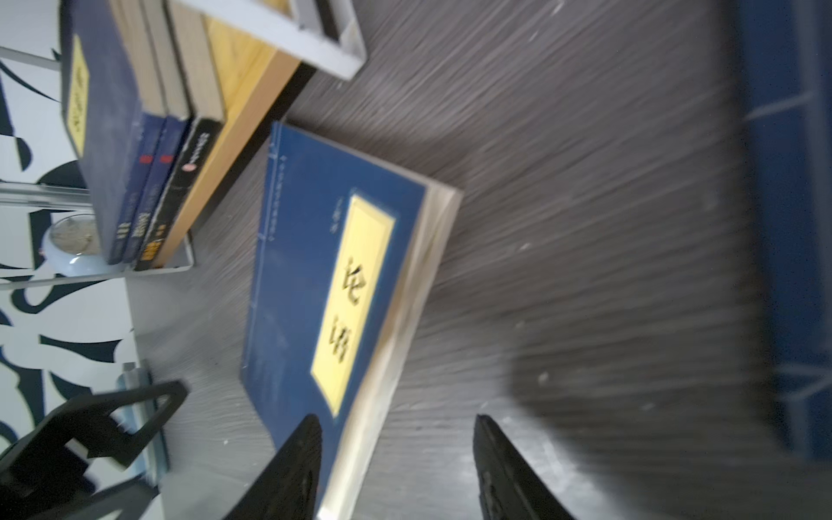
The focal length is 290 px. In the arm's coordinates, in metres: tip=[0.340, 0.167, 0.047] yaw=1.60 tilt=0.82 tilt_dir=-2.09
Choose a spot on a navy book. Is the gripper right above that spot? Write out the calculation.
Navy book: at (356, 219)
Where the gripper would land: (451, 388)
Error right in the picture: about -0.038 m
Error up in the picture: about 0.065 m
Picture right, in the arm's axes = (cos(yaw), sin(yaw)) = (cos(1.60), sin(1.60)) = (-0.029, 1.000)
Picture up, in the arm's axes = (-sin(yaw), cos(yaw)) = (-1.000, -0.029)
Move = error right * picture right + error up * picture up = -0.038 * (-0.029, 1.000) + 0.065 * (-1.000, -0.029) = (-0.064, -0.040) m
New position = tip + move = (0.340, 0.167) + (-0.064, -0.040) = (0.276, 0.127) m
Length of the move = sqrt((-0.064)^2 + (-0.040)^2) = 0.075 m
Lined up (within 0.02 m)? 0.075 >= 0.02, so no
